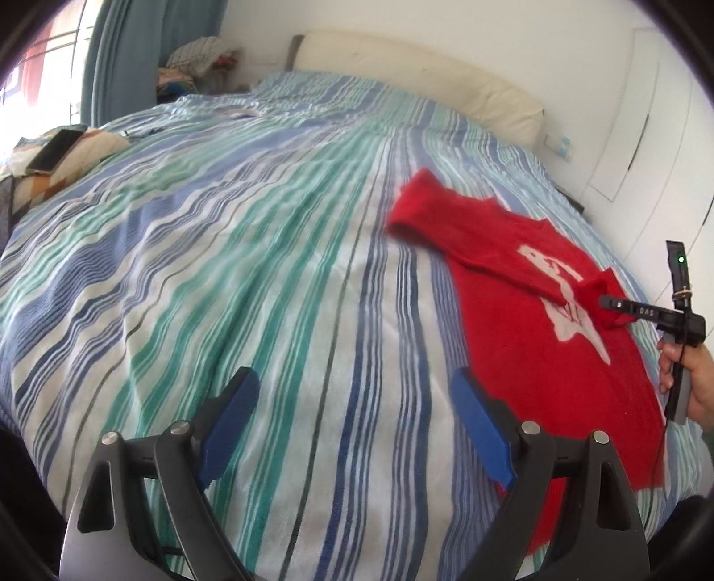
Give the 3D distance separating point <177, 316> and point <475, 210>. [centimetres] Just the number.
40.3

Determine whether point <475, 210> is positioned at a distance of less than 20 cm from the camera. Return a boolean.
False

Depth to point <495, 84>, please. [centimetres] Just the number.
112.1

